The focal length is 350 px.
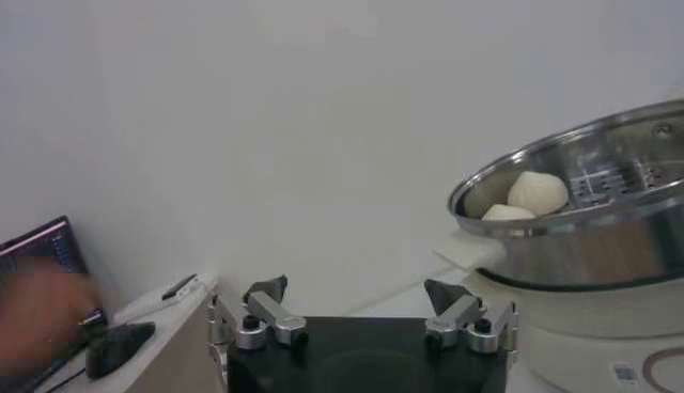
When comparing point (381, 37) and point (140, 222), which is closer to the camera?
point (381, 37)

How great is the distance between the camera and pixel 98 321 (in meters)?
0.732

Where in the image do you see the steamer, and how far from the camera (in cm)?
[599,234], 28.2 cm

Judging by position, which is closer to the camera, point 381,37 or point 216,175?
point 381,37

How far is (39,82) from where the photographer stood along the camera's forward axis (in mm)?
688

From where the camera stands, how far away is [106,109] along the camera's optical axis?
2.276 feet

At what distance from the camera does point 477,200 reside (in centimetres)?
48.7

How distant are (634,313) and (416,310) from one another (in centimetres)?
39.8

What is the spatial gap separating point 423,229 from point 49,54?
81.2 centimetres

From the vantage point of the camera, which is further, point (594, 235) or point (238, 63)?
point (238, 63)

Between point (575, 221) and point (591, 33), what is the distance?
20.88 inches

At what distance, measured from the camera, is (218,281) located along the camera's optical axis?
2.431 feet

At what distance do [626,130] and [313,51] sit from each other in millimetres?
507

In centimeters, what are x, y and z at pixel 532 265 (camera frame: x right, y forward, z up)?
(17.7, 32.8, -6.3)

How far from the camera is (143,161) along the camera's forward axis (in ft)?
2.332

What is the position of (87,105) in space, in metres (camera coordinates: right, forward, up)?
(-0.511, 0.694, 0.185)

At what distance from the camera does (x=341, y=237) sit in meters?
0.727

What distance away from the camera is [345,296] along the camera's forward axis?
29.56 inches

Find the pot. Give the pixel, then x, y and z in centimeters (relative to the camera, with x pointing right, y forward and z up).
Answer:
(526, 197), at (23.9, 45.8, 0.1)
